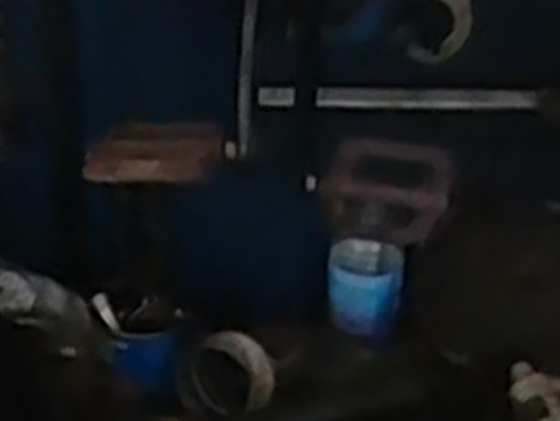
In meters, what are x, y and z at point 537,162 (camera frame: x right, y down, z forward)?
(0.254, -0.047, 1.191)

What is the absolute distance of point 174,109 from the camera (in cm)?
112.9

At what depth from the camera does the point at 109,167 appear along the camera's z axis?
810 mm

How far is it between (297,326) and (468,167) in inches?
9.59

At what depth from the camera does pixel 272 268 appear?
123.4 cm

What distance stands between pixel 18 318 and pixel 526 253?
50.9 cm

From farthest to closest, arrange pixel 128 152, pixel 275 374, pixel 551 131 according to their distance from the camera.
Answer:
pixel 551 131, pixel 275 374, pixel 128 152

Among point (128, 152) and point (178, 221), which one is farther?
point (178, 221)

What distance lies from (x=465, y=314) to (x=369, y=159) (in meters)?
0.310

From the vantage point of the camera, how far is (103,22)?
1.087 m

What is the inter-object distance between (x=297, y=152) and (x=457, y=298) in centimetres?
24.0

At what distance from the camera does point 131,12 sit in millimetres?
1067

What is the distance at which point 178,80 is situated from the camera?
1.103 meters

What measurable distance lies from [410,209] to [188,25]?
26.4 cm

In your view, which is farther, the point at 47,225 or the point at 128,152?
the point at 47,225

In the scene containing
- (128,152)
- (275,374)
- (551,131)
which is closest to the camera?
(128,152)

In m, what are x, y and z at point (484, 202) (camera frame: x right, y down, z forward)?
(0.202, -0.008, 1.189)

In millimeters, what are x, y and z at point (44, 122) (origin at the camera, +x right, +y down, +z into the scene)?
(-230, -86, 1133)

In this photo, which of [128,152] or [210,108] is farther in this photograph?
[210,108]

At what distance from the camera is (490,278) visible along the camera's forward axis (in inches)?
46.87

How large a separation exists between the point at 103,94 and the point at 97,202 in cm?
11.5

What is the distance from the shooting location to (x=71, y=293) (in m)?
1.171

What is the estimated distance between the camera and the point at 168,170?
32.26 inches
